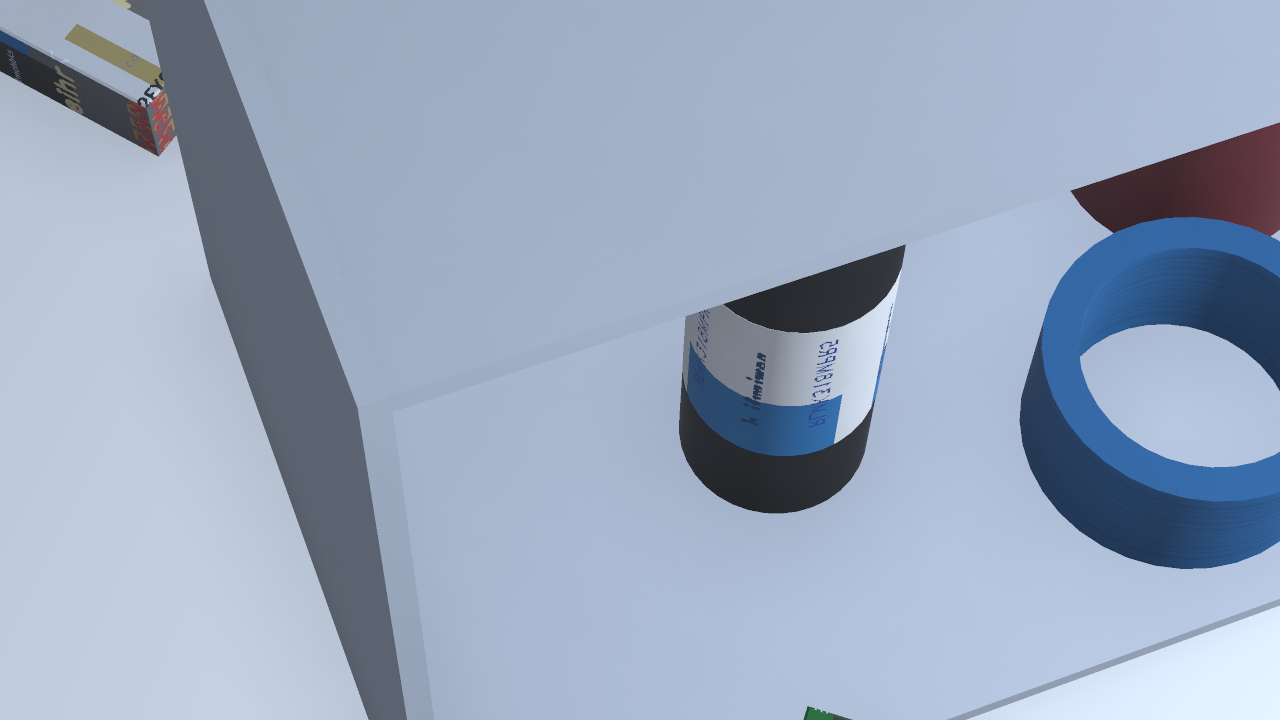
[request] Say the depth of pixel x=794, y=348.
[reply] around 75.5 cm
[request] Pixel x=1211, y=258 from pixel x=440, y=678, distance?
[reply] around 27.1 cm
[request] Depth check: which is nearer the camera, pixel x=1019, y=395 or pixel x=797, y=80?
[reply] pixel x=797, y=80
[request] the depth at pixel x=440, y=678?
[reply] around 82.0 cm
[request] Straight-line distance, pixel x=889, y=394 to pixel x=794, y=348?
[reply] around 12.1 cm
